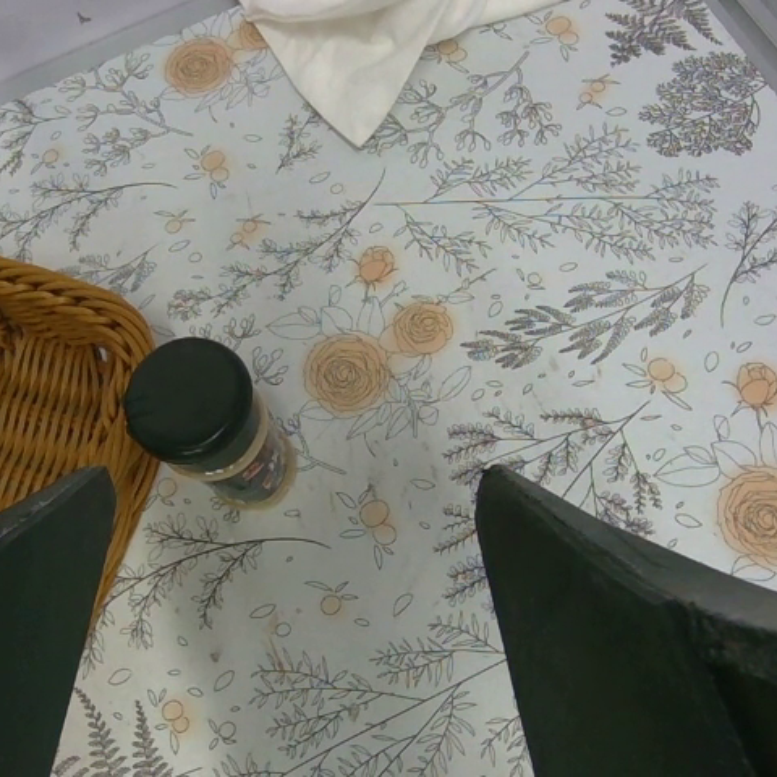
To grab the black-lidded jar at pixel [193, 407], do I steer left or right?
left
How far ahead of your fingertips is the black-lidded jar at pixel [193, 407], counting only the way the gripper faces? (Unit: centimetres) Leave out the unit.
5.4
